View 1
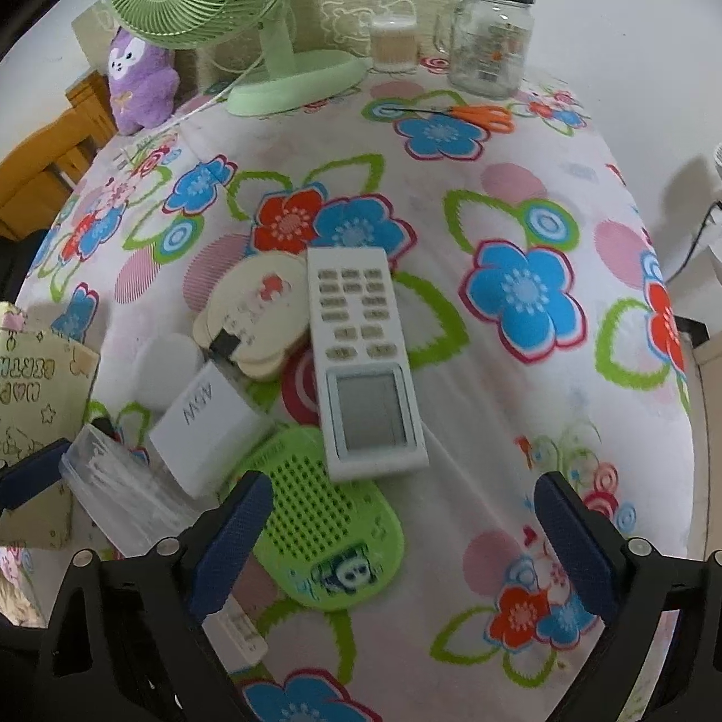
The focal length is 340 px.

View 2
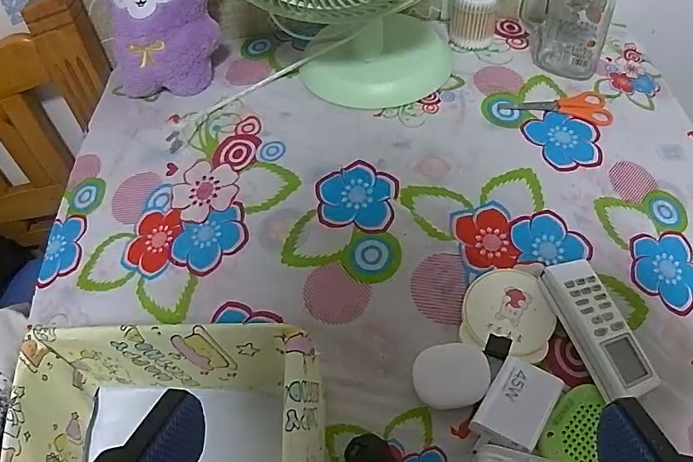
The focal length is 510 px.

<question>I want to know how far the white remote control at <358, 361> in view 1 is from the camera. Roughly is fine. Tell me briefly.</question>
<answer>About 6 inches from the camera.</answer>
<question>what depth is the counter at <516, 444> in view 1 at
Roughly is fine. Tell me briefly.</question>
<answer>Estimated at 7 inches.</answer>
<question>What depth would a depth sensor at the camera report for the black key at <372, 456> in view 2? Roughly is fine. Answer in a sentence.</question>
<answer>I'd say 13 inches.</answer>
